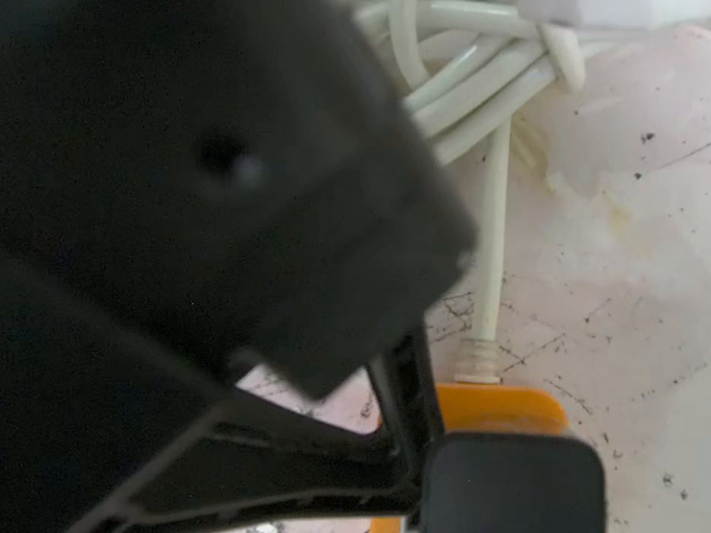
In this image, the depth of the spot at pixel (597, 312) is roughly 152 millimetres.
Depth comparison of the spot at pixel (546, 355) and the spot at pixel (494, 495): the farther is the spot at pixel (546, 355).
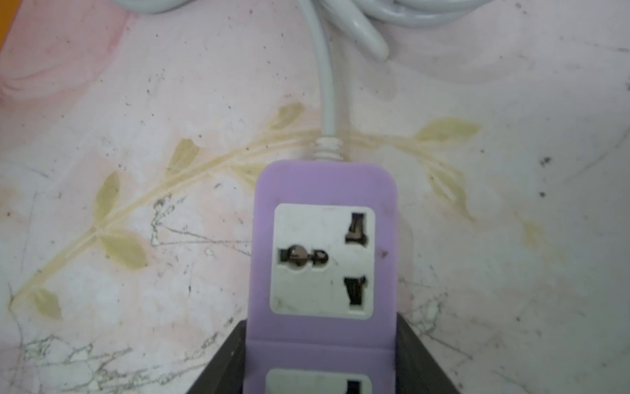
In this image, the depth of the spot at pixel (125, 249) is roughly 127 millimetres.
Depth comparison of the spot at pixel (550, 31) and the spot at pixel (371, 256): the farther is the spot at pixel (550, 31).
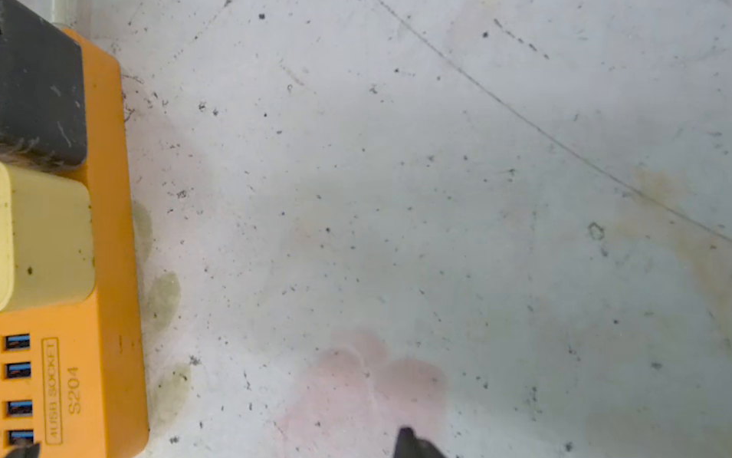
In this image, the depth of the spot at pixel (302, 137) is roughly 200 millimetres.
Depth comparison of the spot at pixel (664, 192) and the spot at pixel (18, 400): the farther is the spot at pixel (664, 192).
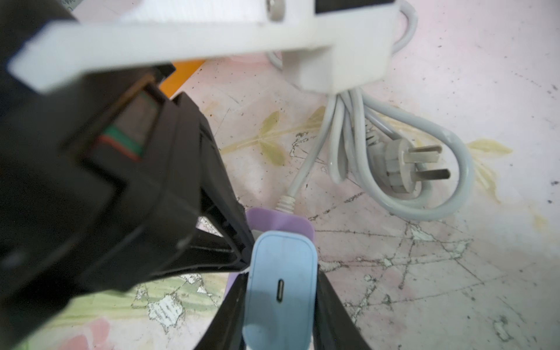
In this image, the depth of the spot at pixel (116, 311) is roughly 157 millimetres.
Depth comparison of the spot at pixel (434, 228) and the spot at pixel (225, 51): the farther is the spot at pixel (434, 228).
